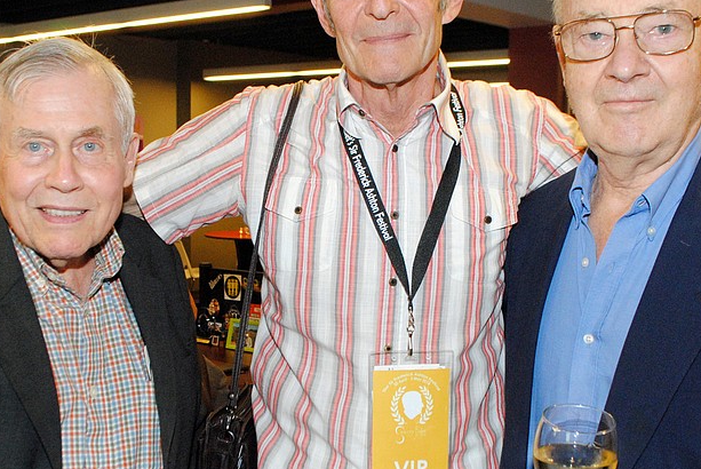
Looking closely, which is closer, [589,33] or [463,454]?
[589,33]

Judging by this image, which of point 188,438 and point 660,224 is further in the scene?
point 188,438

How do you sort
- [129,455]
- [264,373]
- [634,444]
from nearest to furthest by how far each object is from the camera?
[634,444] → [129,455] → [264,373]

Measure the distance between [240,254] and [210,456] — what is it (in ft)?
13.3

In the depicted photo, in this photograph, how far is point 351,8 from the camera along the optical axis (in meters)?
1.86

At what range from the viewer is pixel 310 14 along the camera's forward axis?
11745 millimetres

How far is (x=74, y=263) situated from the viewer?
1.72 metres

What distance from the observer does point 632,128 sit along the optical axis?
59.2 inches

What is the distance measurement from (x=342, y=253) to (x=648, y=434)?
726 mm

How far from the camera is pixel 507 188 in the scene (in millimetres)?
1932

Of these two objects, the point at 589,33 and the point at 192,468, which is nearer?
the point at 589,33

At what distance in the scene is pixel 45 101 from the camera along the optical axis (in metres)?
1.59

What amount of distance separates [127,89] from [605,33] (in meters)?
0.89

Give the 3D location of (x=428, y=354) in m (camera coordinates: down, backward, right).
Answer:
(0.24, -1.80, 0.16)

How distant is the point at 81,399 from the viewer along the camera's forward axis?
5.28 ft

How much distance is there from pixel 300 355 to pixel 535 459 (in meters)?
0.69

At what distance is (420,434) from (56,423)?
69cm

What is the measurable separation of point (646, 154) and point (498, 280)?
49 centimetres

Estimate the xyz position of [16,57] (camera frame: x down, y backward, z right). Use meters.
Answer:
(-0.32, -1.61, -0.61)

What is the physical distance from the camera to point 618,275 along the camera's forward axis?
154 centimetres

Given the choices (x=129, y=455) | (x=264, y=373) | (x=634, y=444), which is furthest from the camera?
(x=264, y=373)

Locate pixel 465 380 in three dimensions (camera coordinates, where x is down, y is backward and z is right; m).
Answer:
(0.31, -1.86, 0.24)

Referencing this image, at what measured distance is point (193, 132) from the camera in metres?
2.04
